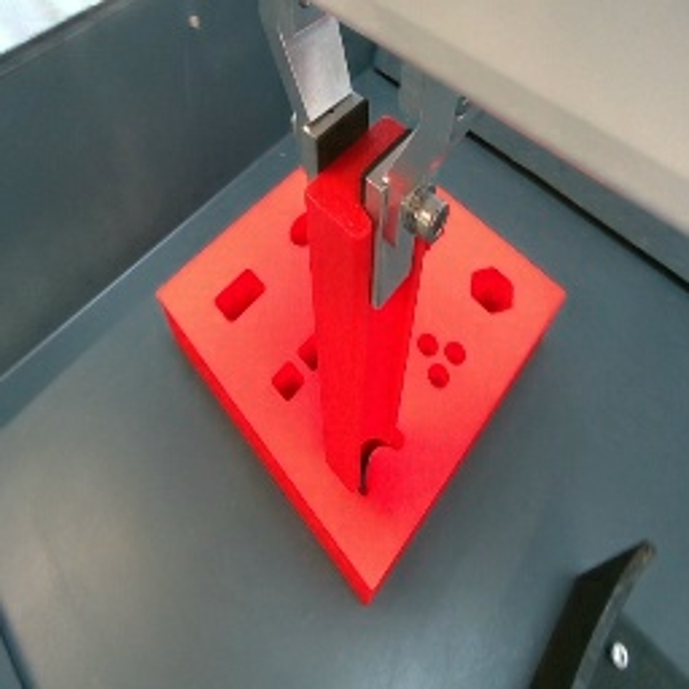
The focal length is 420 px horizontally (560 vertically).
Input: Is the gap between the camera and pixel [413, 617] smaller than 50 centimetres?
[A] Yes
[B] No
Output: [A] Yes
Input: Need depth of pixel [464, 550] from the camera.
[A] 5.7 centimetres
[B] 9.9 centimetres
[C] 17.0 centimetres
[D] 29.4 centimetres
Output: [D] 29.4 centimetres
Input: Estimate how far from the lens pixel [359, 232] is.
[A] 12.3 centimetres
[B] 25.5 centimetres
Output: [A] 12.3 centimetres
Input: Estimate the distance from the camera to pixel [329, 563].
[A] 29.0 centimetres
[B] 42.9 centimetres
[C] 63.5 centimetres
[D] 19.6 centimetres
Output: [A] 29.0 centimetres
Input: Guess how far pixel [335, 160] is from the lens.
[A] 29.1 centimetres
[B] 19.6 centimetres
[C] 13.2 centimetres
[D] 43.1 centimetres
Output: [C] 13.2 centimetres
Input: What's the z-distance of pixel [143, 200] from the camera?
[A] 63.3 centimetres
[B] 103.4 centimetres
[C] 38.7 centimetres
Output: [C] 38.7 centimetres
